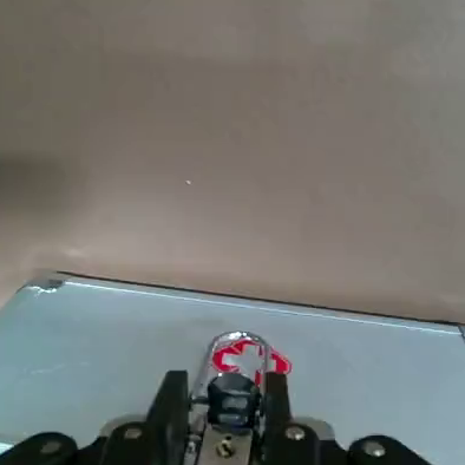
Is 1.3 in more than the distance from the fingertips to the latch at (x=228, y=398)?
Yes.
